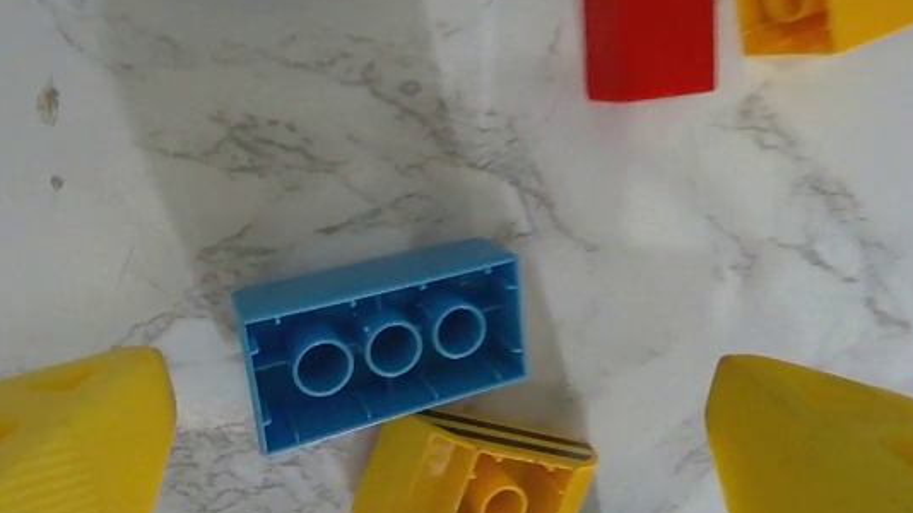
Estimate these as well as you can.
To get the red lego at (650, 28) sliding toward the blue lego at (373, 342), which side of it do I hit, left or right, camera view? right
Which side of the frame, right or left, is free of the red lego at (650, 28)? left
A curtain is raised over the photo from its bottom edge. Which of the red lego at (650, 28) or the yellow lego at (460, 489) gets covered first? the yellow lego
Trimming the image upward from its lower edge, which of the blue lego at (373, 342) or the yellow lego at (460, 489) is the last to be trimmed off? the blue lego
